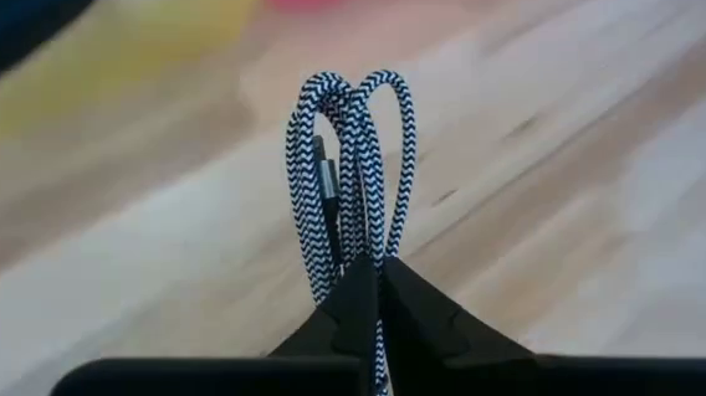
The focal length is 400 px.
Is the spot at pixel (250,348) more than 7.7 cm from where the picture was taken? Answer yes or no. yes
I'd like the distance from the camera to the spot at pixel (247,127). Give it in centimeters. Estimated at 20.7 cm.
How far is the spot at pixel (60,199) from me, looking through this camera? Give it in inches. 6.9 in from the camera.
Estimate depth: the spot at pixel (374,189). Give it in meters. 0.108 m.
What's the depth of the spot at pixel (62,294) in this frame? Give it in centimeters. I'd estimate 17.1 cm.
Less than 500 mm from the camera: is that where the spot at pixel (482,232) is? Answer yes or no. yes
